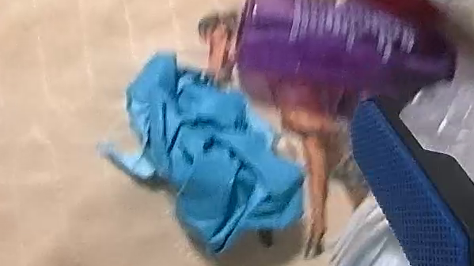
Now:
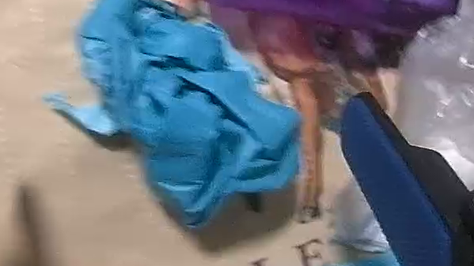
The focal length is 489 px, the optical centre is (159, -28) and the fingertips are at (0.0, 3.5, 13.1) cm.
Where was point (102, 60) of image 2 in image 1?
[144, 117]
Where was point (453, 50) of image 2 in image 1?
[441, 113]
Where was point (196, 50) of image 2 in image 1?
[223, 112]
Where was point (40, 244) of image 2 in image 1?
[83, 265]
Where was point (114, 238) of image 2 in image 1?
[146, 262]
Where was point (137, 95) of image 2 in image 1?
[171, 146]
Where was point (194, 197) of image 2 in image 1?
[214, 231]
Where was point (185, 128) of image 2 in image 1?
[209, 174]
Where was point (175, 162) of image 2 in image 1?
[199, 201]
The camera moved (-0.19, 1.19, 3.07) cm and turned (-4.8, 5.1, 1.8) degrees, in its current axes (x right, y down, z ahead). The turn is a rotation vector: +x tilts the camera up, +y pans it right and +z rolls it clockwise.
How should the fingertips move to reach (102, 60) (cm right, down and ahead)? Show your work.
Match in image 1: (144, 117)
Lens distortion: too large to triangulate
Estimated depth: about 13.1 cm
Right of the camera = (x - centre x) * depth / focal length = (102 - 159) * 13.1 / 489 = -1.5 cm
Down from the camera = (y - centre y) * depth / focal length = (60 - (-28)) * 13.1 / 489 = 2.4 cm
Offset = (right, down, depth) - fingertips = (-1.5, 2.4, 13.1) - (0.0, 3.5, 13.1) = (-1.5, -1.1, 0.0) cm
If I closed now, would that point be between the fingertips? yes
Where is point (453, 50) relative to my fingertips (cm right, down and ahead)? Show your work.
Match in image 1: (441, 113)
Lens distortion: too large to triangulate
Estimated depth: about 11.8 cm
Right of the camera: about 8.2 cm
Down from the camera: about 2.2 cm
Offset = (right, down, depth) - fingertips = (8.2, 2.2, 11.8) - (0.0, 3.5, 13.1) = (8.2, -1.3, -1.3) cm
If I closed now, would that point be between the fingertips? no
